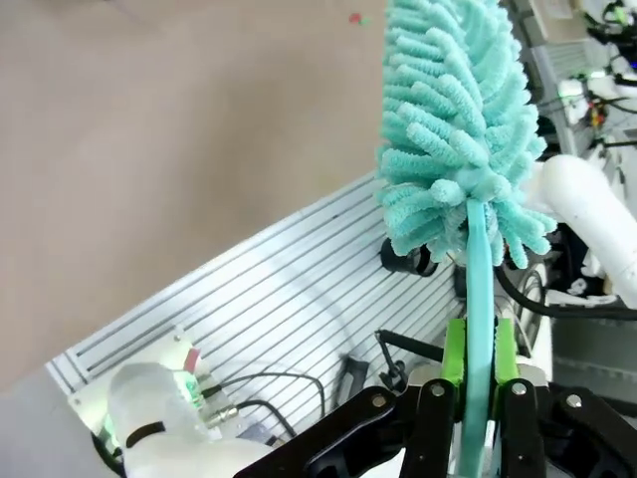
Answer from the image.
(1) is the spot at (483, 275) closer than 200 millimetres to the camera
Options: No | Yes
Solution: Yes
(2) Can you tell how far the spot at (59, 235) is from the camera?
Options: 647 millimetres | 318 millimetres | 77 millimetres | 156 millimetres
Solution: 318 millimetres
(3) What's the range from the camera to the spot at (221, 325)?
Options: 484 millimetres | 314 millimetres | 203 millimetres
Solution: 484 millimetres
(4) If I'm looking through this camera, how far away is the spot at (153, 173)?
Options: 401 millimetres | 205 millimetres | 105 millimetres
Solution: 401 millimetres
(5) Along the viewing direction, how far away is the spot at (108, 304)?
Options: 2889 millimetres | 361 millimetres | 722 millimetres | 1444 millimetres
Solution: 361 millimetres
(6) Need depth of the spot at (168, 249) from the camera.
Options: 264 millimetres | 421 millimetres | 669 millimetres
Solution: 421 millimetres
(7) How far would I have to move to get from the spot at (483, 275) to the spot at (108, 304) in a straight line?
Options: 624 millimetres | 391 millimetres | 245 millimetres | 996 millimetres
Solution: 391 millimetres
